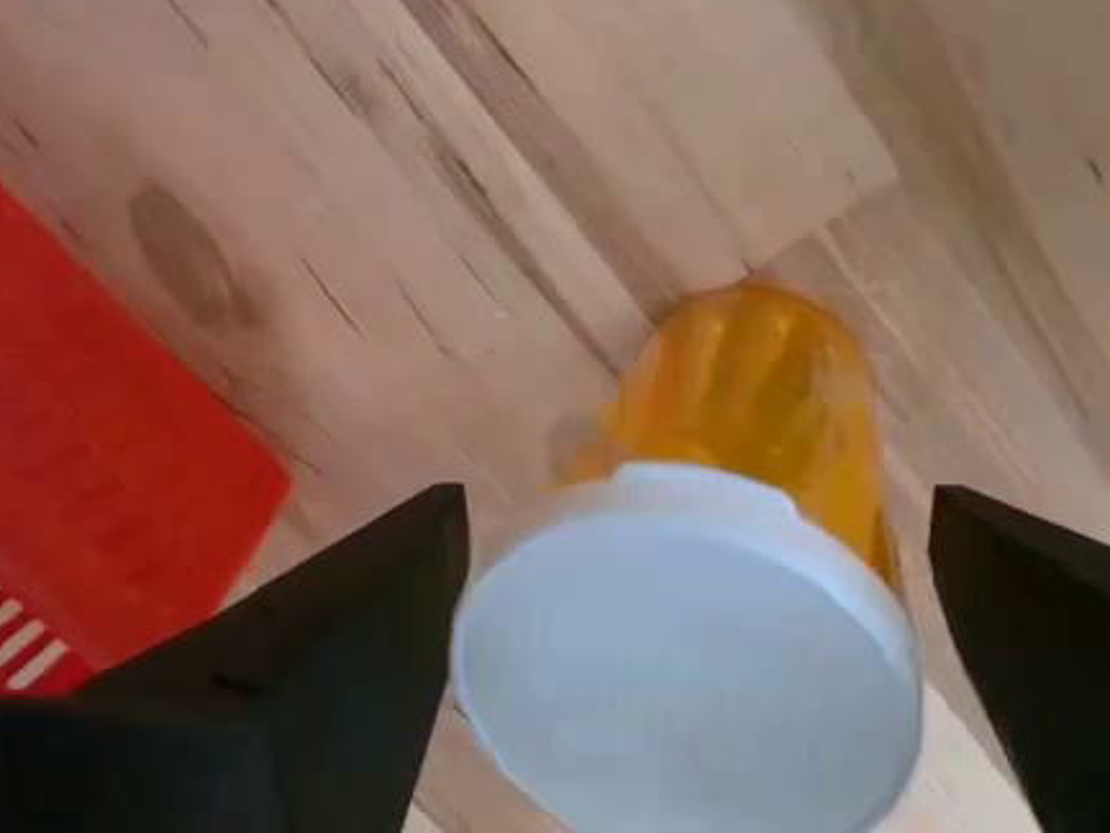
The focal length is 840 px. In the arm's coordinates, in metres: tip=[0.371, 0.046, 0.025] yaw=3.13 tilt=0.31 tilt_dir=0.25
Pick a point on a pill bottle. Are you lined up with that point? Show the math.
Pill bottle: pixel (719, 580)
Spot straight below the gripper: (712, 516)
Error right in the image ≈ 0.007 m
Error up in the image ≈ 0.017 m, after correcting for the viewing angle (in raw pixels, the point is below the landing spot)
Image right, in the arm's axes = (cos(yaw), sin(yaw)) = (cos(3.13), sin(3.13)) = (-1.000, 0.012)
Image up, in the arm's axes = (-sin(yaw), cos(yaw)) = (-0.012, -1.000)
Move = error right × image right + error up × image up = 0.007 × (-1.000, 0.012) + 0.017 × (-0.012, -1.000) = (-0.007, -0.017) m
New position = tip + move = (0.371, 0.046) + (-0.007, -0.017) = (0.364, 0.029) m
Length of the move = √((-0.007)² + (-0.017)²) = 0.018 m
Lined up (within 0.02 m)? 0.018 < 0.02, so yes
